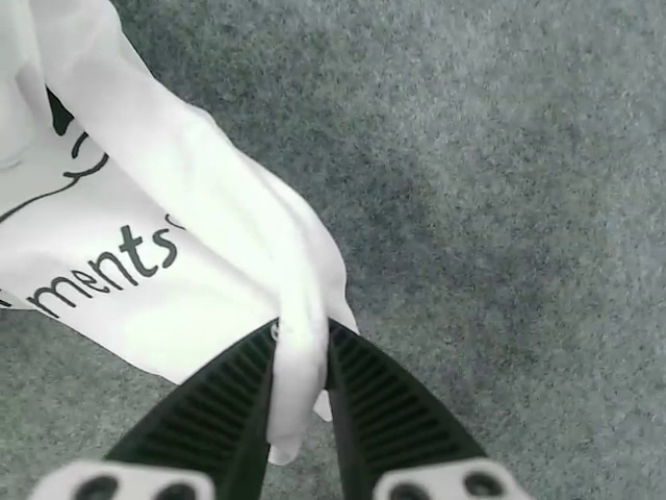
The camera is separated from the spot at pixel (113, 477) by seven centimetres.
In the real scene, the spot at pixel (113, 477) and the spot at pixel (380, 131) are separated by nineteen centimetres, point to point.
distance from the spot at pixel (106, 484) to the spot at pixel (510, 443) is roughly twenty-five centimetres
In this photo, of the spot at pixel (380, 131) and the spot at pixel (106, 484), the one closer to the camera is the spot at pixel (106, 484).
